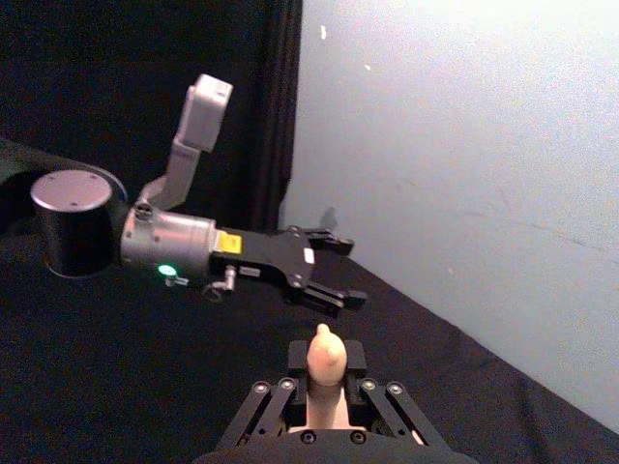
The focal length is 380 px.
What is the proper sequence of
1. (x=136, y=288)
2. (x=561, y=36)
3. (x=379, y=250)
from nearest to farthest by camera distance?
(x=561, y=36)
(x=136, y=288)
(x=379, y=250)

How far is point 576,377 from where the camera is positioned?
42.4 cm

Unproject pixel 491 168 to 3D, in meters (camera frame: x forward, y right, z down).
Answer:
(0.505, 0.245, -0.085)

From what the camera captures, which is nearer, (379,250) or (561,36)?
(561,36)

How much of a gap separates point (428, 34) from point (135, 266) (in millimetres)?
544

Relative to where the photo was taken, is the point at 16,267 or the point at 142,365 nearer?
the point at 142,365

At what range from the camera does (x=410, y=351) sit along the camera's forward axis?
0.477 meters

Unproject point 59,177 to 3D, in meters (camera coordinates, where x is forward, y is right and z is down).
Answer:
(0.314, -0.206, -0.046)

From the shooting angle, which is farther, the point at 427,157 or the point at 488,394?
the point at 427,157

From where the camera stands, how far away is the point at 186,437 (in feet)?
1.017

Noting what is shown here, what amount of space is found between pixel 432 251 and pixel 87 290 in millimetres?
500

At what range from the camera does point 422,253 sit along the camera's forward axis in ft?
2.013

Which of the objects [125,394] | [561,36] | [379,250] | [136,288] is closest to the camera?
[125,394]

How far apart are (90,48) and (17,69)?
0.136m

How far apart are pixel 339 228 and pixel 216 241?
48.2 cm

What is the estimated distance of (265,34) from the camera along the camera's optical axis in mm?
919

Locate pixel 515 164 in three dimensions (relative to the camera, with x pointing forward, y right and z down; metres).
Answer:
(0.478, 0.262, -0.085)

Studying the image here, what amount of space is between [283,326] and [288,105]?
62.2cm

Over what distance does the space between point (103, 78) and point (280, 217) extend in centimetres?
51.8

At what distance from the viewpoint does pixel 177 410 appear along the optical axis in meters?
0.335

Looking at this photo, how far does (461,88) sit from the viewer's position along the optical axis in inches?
21.28

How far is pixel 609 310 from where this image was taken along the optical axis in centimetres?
39.5

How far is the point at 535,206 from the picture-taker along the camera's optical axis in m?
0.458
